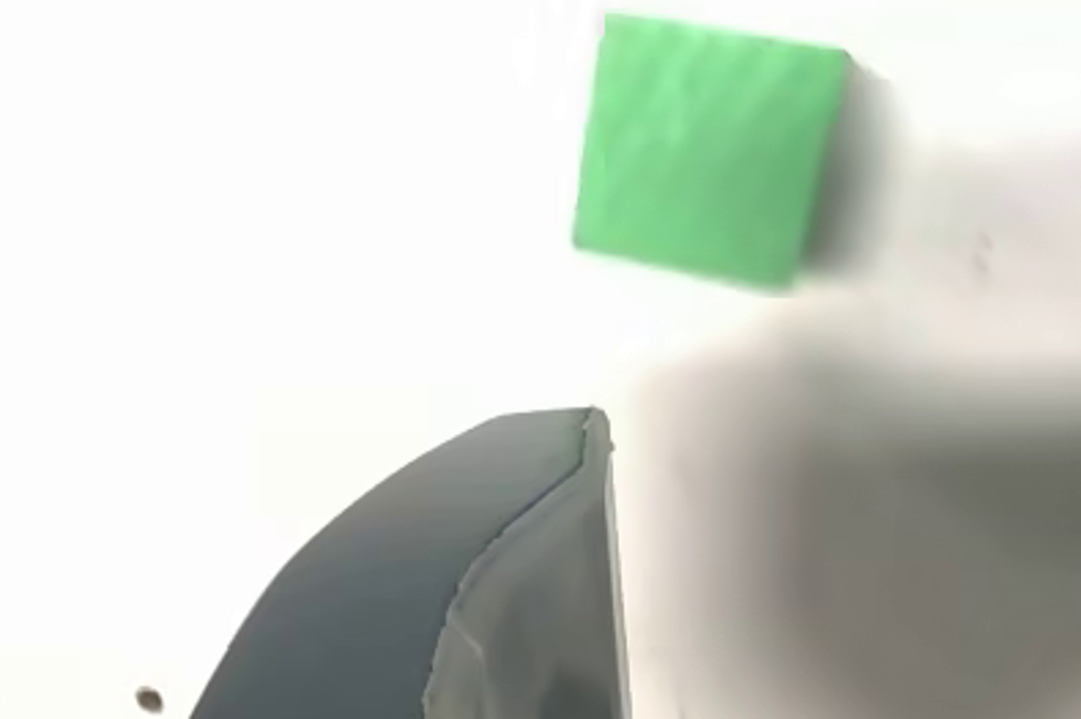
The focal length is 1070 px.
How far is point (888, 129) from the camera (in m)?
0.20
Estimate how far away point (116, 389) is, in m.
0.26
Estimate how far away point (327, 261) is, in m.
0.24
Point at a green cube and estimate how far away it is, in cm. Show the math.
Position in the image: (710, 148)
Endpoints: (687, 268), (727, 31)
Span in the image = √((727 − 687)² + (268 − 31)²) = 240 px
True span ≈ 3.7 cm
Distance from the camera = focal length × true span ÷ span in the image = 1070 × 3.7 ÷ 240 = 16.5 cm
